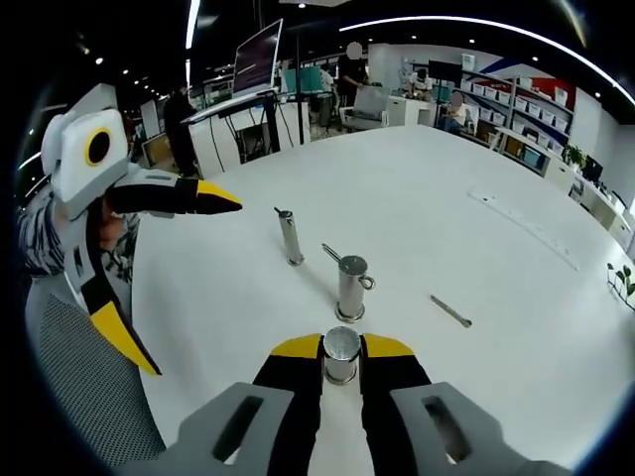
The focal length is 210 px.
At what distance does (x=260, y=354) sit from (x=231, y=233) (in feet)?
0.58

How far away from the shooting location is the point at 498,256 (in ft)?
0.71

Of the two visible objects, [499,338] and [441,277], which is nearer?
[499,338]

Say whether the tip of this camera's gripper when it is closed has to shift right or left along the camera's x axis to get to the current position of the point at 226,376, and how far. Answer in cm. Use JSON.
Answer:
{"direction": "left", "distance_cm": 9.0}

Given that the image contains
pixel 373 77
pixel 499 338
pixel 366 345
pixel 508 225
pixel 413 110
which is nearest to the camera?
pixel 366 345

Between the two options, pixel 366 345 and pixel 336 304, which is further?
pixel 336 304

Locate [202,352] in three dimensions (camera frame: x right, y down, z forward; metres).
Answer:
(-0.116, 0.100, 0.146)

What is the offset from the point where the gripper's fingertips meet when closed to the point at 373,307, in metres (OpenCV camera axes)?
(0.035, -0.003, 0.057)

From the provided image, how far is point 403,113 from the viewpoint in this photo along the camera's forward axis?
2.67 meters

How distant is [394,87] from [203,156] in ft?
15.74

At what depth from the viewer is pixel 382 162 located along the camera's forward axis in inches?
17.21

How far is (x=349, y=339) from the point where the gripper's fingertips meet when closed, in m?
0.03

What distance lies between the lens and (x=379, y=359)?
0.08 meters

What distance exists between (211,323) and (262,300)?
0.190 feet

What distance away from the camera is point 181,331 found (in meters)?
0.16

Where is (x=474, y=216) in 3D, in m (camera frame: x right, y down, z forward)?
(0.234, -0.043, 0.282)

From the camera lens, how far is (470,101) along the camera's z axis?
10.314 feet

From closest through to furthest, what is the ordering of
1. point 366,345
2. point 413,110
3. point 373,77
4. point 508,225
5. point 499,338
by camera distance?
point 366,345 → point 499,338 → point 508,225 → point 413,110 → point 373,77

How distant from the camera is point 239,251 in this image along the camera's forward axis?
243 mm

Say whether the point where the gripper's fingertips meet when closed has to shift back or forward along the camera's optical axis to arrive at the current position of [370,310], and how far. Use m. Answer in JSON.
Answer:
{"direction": "forward", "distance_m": 0.055}

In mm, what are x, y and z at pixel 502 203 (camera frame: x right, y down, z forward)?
(351, -80, 316)

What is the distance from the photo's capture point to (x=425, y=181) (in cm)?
36.5

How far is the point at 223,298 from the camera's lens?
0.628 feet

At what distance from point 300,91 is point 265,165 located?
55.78 inches

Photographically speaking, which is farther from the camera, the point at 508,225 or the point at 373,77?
the point at 373,77

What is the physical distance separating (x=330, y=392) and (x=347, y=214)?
0.22m

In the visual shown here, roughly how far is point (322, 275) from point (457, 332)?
146mm
